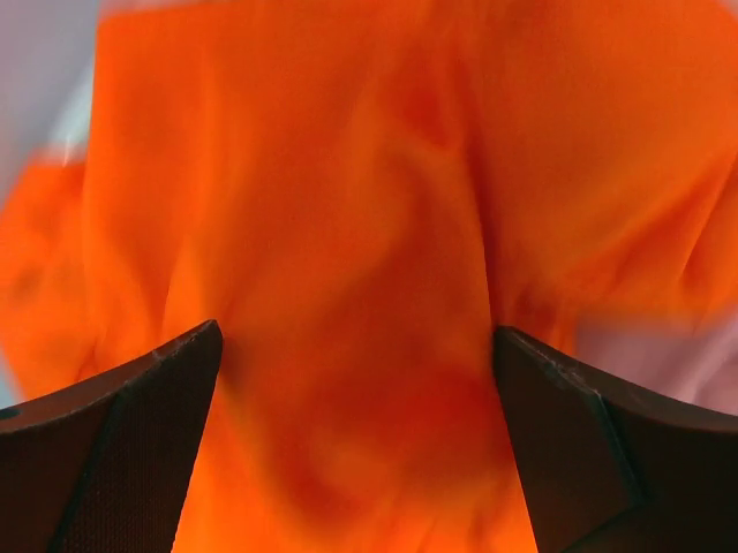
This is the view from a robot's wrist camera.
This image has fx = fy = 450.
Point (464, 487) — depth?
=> around 6.0 inches
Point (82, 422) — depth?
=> around 3.0 inches
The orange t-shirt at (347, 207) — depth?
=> around 6.0 inches
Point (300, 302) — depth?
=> around 6.0 inches
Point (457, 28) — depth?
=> around 5.7 inches
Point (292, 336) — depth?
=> around 6.0 inches
